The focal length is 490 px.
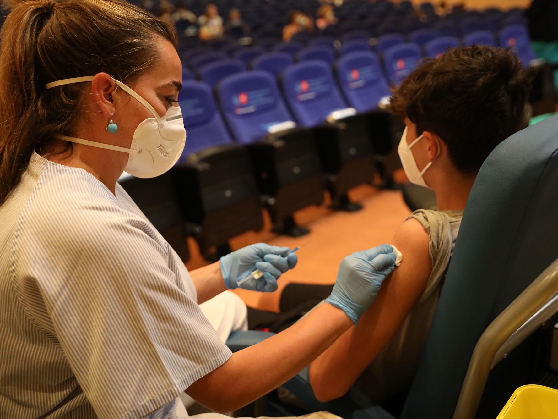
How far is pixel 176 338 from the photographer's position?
2.73ft

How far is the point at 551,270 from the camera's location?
0.79m

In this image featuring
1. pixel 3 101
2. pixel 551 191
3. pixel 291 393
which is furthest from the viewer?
pixel 291 393

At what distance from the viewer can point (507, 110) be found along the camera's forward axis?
106 centimetres

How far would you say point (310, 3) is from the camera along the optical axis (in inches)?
451

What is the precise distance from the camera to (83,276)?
0.77m

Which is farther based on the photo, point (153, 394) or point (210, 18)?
point (210, 18)

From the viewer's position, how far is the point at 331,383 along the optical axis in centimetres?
109

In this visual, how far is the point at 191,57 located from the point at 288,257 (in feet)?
13.7

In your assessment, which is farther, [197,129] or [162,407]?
[197,129]

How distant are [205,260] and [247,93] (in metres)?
1.38

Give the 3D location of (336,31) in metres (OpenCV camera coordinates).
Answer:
(0.88, -2.73, 7.51)

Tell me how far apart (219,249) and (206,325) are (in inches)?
89.6

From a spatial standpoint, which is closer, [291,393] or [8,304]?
[8,304]

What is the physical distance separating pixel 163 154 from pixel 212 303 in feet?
1.87

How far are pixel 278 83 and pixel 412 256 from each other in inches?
129

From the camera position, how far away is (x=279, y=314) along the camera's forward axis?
167cm

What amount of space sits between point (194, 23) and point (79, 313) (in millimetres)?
9597

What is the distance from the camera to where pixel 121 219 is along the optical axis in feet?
2.71

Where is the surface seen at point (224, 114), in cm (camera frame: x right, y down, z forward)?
(-41, -72, 372)

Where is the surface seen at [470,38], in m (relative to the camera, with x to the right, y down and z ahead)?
(2.34, -2.09, 5.95)

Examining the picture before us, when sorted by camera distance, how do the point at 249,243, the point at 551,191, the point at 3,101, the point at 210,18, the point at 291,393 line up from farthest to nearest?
the point at 210,18 > the point at 249,243 > the point at 291,393 > the point at 3,101 > the point at 551,191

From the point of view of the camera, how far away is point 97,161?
0.99 m
